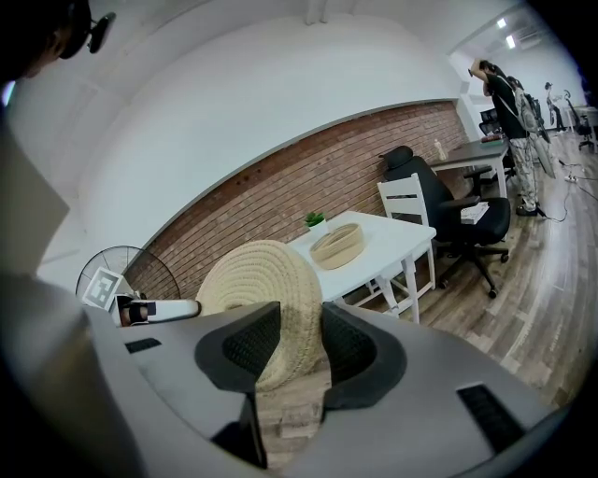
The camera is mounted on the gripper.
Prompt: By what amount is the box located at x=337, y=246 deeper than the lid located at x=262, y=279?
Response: 34.0 centimetres.

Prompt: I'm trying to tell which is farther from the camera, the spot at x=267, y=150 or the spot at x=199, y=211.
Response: The spot at x=199, y=211.

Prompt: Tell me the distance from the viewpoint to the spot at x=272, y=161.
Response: 104.8 centimetres.

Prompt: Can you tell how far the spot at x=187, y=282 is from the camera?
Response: 120.9 centimetres.

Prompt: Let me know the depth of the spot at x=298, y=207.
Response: 113.8 centimetres.

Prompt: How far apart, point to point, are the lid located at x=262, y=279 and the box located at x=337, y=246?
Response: 37.8 centimetres.

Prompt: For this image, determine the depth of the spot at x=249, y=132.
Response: 86.5 centimetres.

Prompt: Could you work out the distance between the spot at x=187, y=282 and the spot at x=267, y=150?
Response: 148.4 centimetres.

